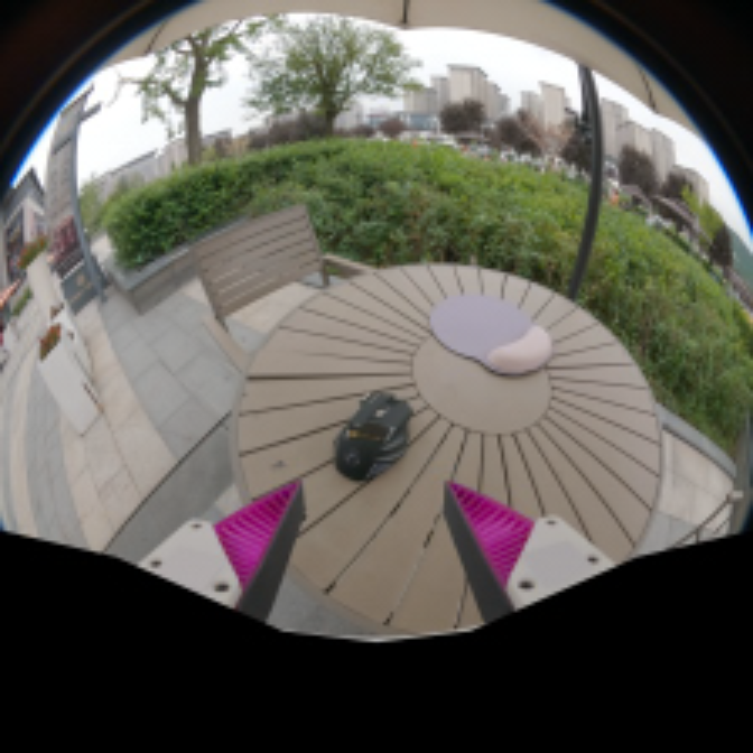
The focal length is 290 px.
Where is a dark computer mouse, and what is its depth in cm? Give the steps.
Location: (374, 438)
Endpoints: (350, 474), (399, 401)
Size in pixels = √((399 - 350)² + (474 - 401)²) = 88 px
True size ≈ 11.4 cm
Depth = focal length × true size / size in pixels = 290 × 11.4 / 88 = 37.6 cm
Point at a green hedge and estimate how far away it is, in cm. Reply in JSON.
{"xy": [371, 203], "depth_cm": 209.5}
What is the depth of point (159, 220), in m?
2.044
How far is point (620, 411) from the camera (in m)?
0.383
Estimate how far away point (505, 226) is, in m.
1.518
